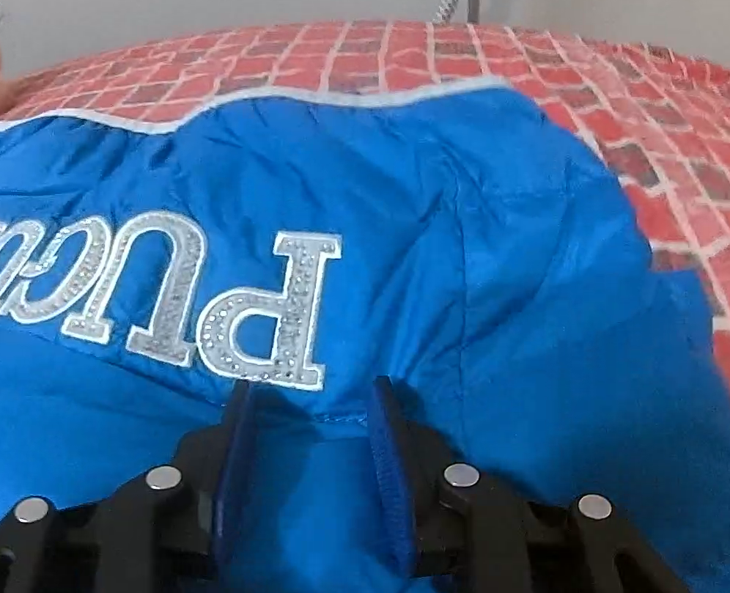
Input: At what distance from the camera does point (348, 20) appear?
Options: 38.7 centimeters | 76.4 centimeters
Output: 76.4 centimeters
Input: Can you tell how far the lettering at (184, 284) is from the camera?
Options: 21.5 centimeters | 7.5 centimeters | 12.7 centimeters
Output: 12.7 centimeters
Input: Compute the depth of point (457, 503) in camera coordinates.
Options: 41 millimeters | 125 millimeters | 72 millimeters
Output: 72 millimeters
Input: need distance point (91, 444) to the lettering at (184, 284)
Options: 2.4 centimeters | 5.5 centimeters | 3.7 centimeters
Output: 5.5 centimeters
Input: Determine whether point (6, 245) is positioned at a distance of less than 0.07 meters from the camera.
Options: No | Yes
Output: No
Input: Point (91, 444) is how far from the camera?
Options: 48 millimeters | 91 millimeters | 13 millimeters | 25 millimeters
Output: 91 millimeters
